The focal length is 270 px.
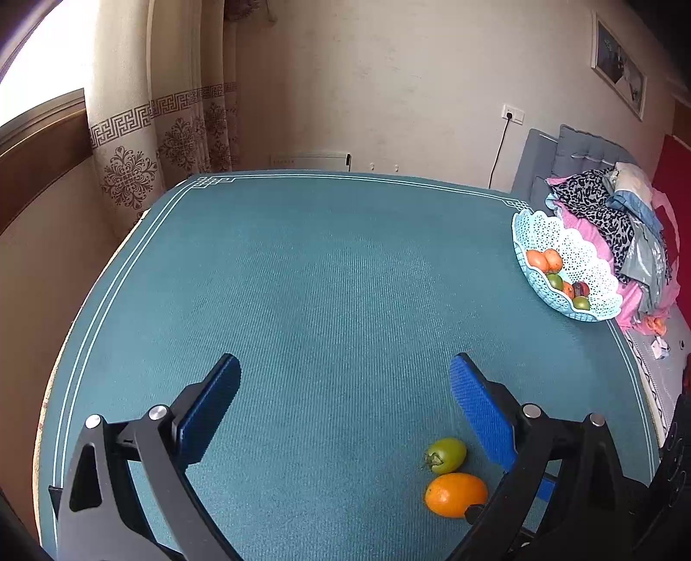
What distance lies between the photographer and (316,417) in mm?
183

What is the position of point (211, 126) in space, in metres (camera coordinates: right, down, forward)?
(-0.489, -0.590, 0.783)

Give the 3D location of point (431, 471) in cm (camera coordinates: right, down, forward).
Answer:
(6.8, 14.3, 15.7)

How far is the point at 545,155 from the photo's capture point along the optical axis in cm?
117.1

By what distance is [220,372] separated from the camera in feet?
0.294

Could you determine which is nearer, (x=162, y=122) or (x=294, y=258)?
(x=294, y=258)

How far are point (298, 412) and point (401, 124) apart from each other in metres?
1.441

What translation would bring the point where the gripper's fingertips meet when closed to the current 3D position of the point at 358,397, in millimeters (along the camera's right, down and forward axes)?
(13, 56, 67)

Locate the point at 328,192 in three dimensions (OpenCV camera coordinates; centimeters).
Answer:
(-2.2, -15.1, 42.3)

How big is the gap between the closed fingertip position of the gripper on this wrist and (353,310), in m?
0.127

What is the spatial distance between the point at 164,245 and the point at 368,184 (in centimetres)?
35.5

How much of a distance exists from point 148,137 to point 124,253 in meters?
0.299

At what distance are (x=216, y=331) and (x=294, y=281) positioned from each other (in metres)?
0.096

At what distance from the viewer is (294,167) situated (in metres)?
1.341

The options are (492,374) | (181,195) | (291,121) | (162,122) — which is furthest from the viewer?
(291,121)

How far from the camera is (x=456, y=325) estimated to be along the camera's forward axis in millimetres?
254

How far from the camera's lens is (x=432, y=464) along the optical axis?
5.76 inches

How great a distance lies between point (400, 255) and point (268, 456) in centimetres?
26.1

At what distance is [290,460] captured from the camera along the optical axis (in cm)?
15.7

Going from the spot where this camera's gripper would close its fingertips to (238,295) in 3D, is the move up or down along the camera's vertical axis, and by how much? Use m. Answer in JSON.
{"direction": "up", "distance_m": 0.022}

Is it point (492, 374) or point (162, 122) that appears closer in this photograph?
point (492, 374)

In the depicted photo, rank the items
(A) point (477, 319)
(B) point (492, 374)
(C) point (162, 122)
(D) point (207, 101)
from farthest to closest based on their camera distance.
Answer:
1. (D) point (207, 101)
2. (C) point (162, 122)
3. (A) point (477, 319)
4. (B) point (492, 374)

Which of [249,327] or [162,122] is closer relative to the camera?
[249,327]

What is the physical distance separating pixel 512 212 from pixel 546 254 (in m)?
0.198

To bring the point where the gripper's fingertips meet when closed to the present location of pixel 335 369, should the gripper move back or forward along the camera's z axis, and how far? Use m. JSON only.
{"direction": "forward", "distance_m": 0.082}

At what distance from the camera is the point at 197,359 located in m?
0.201

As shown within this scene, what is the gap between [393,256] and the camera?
0.319m
